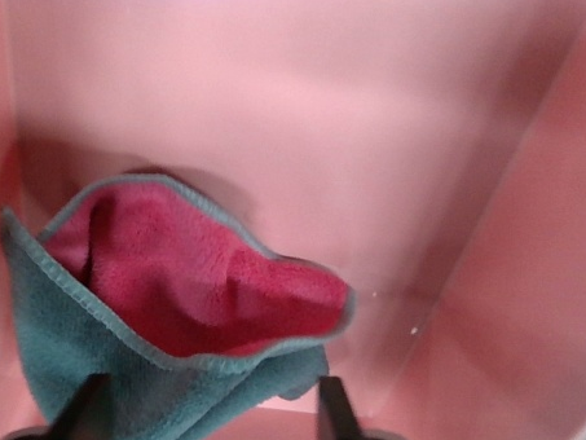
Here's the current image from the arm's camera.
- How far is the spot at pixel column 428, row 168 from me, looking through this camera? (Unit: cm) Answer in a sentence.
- The distance from the camera to the spot at pixel column 428, row 168 is 23.1 cm.
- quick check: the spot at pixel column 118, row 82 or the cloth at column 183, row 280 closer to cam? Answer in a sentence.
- In the comparison between the spot at pixel column 118, row 82 and the cloth at column 183, row 280, the closer to the camera is the spot at pixel column 118, row 82.
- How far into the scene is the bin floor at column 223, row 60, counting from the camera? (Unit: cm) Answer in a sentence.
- Along the camera's viewing axis, the bin floor at column 223, row 60 is 19.5 cm out.
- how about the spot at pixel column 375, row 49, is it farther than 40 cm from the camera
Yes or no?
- No
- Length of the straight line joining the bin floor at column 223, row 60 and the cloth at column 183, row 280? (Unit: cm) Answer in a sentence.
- Taking depth into account, the bin floor at column 223, row 60 and the cloth at column 183, row 280 are 9.9 cm apart.
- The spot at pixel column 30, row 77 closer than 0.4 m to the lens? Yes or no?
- Yes
